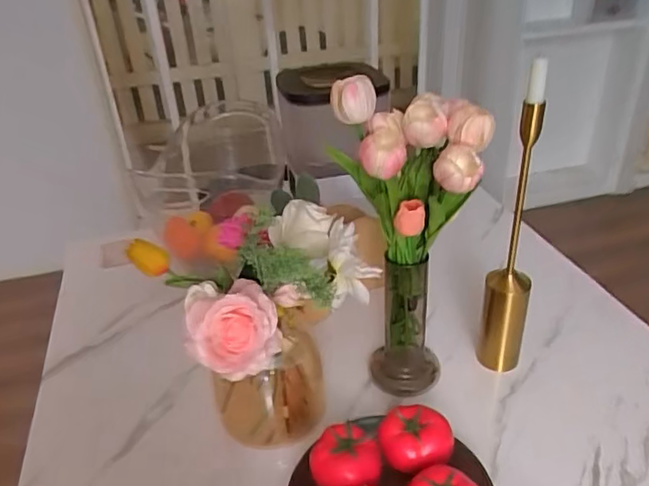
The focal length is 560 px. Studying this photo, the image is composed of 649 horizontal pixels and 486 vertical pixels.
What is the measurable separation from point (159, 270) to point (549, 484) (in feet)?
1.64

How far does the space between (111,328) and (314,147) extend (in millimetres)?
483

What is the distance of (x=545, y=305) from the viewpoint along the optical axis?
2.855 feet

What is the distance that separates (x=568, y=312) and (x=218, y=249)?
1.976 ft

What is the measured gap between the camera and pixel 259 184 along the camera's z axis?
45.92 inches

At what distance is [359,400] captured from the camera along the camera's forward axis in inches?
30.15

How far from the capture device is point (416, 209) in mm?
601

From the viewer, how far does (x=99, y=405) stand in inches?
33.28

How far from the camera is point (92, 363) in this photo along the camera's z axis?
0.88 meters

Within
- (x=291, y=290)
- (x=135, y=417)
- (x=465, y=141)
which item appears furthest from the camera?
(x=135, y=417)

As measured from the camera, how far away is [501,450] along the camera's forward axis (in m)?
0.68

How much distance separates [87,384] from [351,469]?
0.48m

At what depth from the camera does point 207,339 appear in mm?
561

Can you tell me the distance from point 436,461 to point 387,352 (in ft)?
0.69

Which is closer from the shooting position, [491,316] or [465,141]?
[465,141]

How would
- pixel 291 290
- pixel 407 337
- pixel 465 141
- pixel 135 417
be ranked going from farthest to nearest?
pixel 135 417 → pixel 407 337 → pixel 291 290 → pixel 465 141

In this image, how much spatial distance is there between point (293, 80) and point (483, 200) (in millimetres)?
502

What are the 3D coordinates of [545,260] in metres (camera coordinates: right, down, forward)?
(0.379, 0.030, 0.948)

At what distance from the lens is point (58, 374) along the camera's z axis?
858mm

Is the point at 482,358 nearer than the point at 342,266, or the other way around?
the point at 342,266

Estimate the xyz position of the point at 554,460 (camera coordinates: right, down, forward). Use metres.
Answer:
(0.276, 0.260, 0.658)

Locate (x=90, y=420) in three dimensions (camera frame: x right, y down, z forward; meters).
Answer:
(-0.348, 0.264, 0.834)
